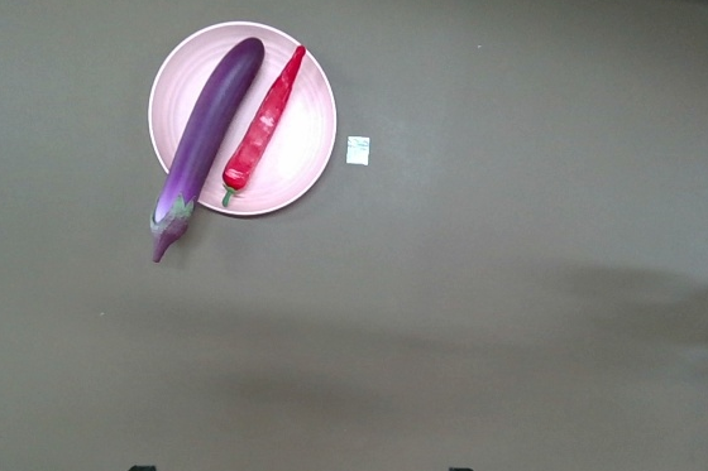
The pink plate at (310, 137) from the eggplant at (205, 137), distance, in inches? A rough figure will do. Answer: 4
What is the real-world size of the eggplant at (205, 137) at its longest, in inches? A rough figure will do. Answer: 9
